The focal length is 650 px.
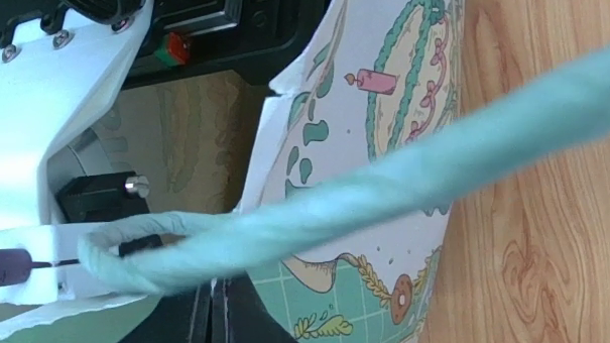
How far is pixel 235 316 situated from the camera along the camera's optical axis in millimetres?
106

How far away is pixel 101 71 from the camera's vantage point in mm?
153

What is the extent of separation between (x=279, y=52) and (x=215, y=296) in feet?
0.227

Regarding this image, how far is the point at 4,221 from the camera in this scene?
0.147m

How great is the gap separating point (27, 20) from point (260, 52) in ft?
0.228

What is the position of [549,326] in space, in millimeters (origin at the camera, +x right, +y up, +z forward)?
(132, -85, 375)

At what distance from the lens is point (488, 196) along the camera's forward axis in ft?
1.222

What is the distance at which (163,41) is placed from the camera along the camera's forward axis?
6.51 inches

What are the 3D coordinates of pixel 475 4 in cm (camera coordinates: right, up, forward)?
(8.9, 8.9, 36.8)

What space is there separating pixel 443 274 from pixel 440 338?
3.6 centimetres

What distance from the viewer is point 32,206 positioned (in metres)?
0.141

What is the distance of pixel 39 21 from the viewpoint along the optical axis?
0.571 ft

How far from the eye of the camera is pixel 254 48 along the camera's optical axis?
0.533 feet

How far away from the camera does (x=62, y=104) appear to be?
0.150 metres

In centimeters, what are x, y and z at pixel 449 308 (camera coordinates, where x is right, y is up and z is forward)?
(7.9, -7.7, 37.5)
